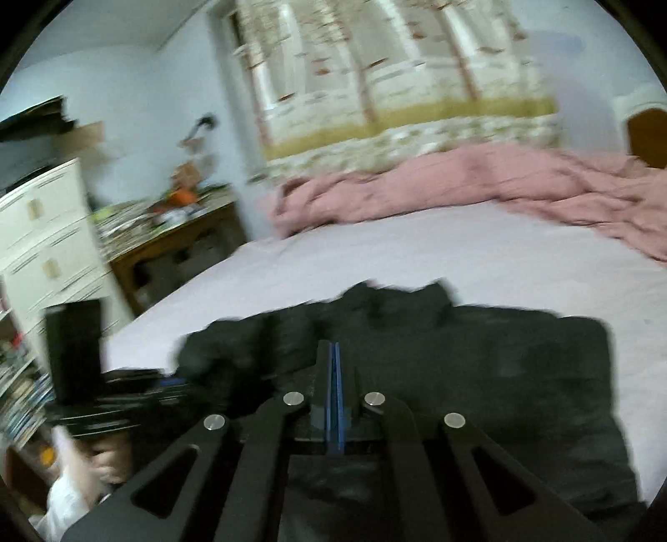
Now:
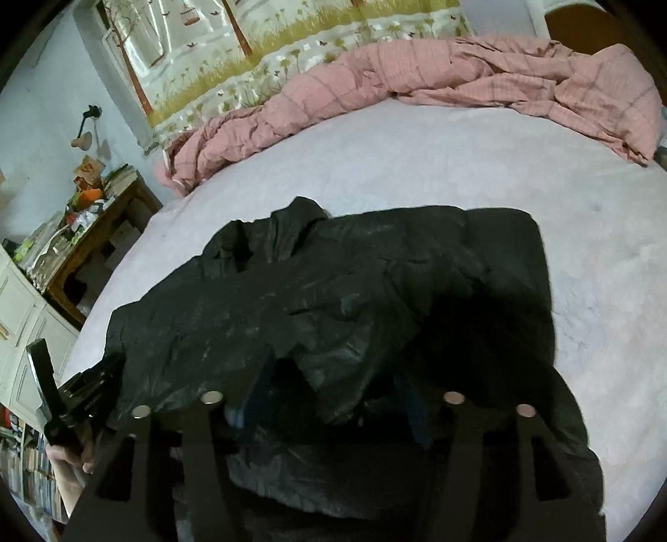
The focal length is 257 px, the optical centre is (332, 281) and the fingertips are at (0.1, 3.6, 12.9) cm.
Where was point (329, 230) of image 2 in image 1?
[468, 314]
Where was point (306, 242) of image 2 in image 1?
[448, 319]
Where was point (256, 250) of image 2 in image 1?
[391, 313]
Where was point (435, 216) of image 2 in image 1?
[544, 319]
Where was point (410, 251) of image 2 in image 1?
[536, 342]
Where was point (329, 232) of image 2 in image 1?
[469, 316]
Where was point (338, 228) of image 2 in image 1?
[475, 314]
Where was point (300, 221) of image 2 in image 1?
[440, 301]
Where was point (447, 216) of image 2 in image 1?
[551, 319]
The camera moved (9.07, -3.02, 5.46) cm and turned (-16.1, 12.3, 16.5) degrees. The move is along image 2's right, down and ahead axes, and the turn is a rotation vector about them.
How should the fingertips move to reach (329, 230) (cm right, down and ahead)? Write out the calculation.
Match in image 1: (468, 314)
Lens distortion: too large to triangulate
Estimated depth ≈ 25.5 cm
Right of the camera = (x − centre x) × depth ÷ focal length = (329 − 332) × 25.5 ÷ 257 = -0.3 cm
Down from the camera = (y − centre y) × depth ÷ focal length = (230 − 281) × 25.5 ÷ 257 = -5.1 cm
Offset = (right, down, depth) − fingertips = (-0.3, -5.1, 25.5) − (0.1, 3.6, 12.9) = (-0.4, -8.7, 12.6) cm
Between the fingers? no
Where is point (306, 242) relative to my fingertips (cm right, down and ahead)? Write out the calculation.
Match in image 1: (448, 319)
Lens distortion: too large to triangulate
Estimated depth ≈ 26.3 cm
Right of the camera = (x − centre x) × depth ÷ focal length = (306 − 332) × 26.3 ÷ 257 = -2.7 cm
Down from the camera = (y − centre y) × depth ÷ focal length = (242 − 281) × 26.3 ÷ 257 = -4.0 cm
Offset = (right, down, depth) − fingertips = (-2.7, -4.0, 26.3) − (0.1, 3.6, 12.9) = (-2.8, -7.6, 13.4) cm
Between the fingers? no
